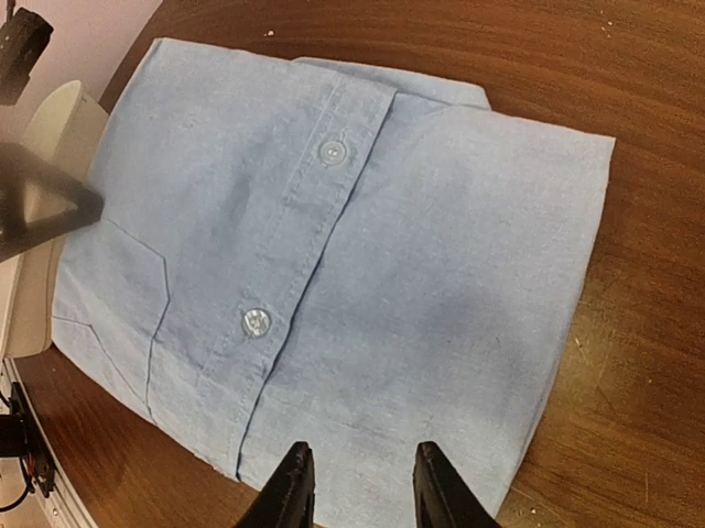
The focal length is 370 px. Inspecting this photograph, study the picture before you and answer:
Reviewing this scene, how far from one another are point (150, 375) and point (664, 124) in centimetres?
32.0

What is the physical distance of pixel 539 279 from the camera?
0.152 metres

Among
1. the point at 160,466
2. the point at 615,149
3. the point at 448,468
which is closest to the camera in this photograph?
the point at 448,468

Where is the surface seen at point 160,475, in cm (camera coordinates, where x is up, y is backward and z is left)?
(-16.8, -23.2, 15.5)

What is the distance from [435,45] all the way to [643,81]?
0.442 ft

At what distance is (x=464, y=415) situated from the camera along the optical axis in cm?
15.1

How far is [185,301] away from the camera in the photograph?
19.4 cm

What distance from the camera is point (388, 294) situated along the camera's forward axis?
0.573 feet

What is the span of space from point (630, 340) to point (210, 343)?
212 millimetres

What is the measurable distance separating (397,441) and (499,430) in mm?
47

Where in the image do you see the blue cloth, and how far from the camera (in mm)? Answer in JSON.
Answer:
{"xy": [360, 484], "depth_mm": 154}

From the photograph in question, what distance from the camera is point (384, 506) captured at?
0.148 metres

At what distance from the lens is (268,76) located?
20.2 cm

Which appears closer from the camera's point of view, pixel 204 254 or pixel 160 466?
pixel 204 254

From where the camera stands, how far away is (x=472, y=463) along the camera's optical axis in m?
0.144

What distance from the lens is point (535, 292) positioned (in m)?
0.152

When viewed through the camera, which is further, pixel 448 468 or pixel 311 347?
pixel 311 347

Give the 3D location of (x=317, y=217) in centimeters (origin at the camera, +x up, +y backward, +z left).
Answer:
(2.3, -19.3, 2.1)
